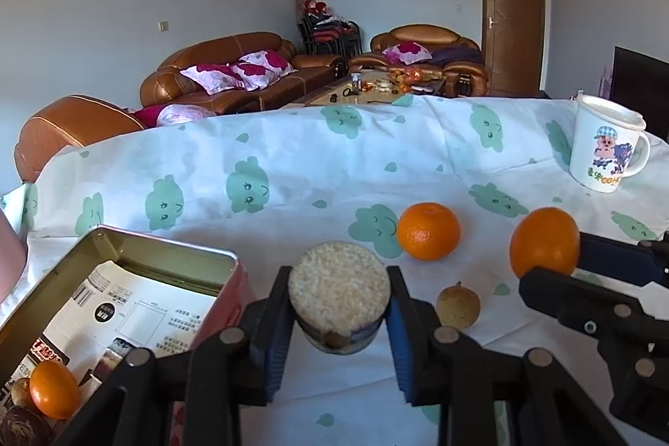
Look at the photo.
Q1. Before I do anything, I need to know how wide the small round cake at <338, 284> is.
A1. roughly 3.2 centimeters

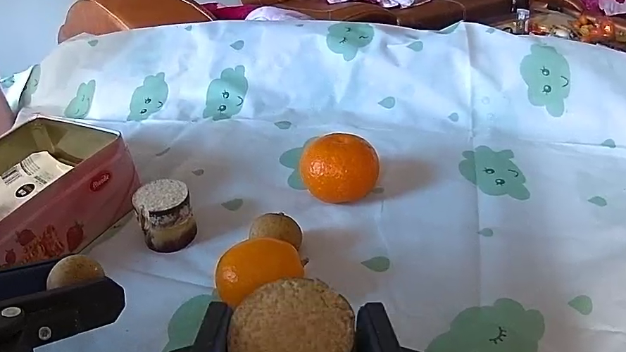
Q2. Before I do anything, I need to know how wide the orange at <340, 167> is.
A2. roughly 4.7 centimeters

